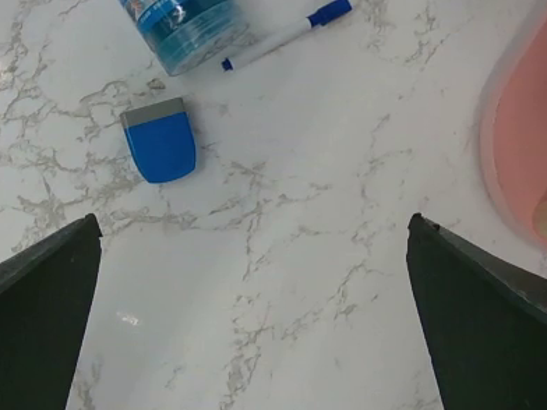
How much distance separates the camera from the point at (286, 53)? A rough figure will do. Reply in plain English.
Answer: The range from the camera to the point at (286, 53) is 16 inches.
How far away from the viewer does the point at (182, 399) sit? A rough figure will do. Reply in plain English.
Answer: The camera is separated from the point at (182, 399) by 15 inches.
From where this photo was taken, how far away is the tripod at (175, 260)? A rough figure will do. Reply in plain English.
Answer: I can't answer that: there isn't a tripod in the photo.
Identify the one closer to the camera: the blue eraser at (159, 137) or the point at (364, 406). Reply in plain English.
Answer: From the camera's viewpoint, the closer of the blue eraser at (159, 137) and the point at (364, 406) is the blue eraser at (159, 137).
